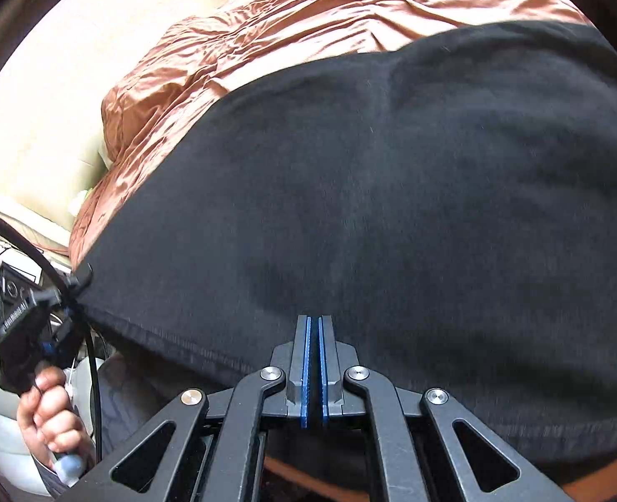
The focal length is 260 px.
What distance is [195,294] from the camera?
14.8cm

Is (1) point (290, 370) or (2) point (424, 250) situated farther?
(2) point (424, 250)

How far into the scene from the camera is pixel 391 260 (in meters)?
0.13

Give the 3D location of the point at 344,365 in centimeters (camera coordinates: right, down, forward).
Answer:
(1.2, 3.8, 8.2)

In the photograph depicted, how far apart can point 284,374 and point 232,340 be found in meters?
0.06

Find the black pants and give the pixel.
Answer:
(400, 192)

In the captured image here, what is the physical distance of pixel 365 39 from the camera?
1.113ft

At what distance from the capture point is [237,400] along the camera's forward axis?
0.06 metres

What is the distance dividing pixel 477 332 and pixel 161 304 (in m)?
0.17

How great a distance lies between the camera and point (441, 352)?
0.10 metres

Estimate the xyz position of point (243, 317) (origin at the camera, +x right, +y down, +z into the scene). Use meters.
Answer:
(-0.036, 0.036, 0.138)

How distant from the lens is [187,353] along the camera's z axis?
126 millimetres

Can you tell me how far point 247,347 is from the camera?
127 millimetres

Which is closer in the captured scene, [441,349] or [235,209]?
[441,349]

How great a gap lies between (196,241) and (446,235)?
154mm

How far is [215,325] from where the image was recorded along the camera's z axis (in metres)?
0.14

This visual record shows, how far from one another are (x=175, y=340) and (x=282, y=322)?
63 millimetres

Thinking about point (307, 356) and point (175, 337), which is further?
point (175, 337)
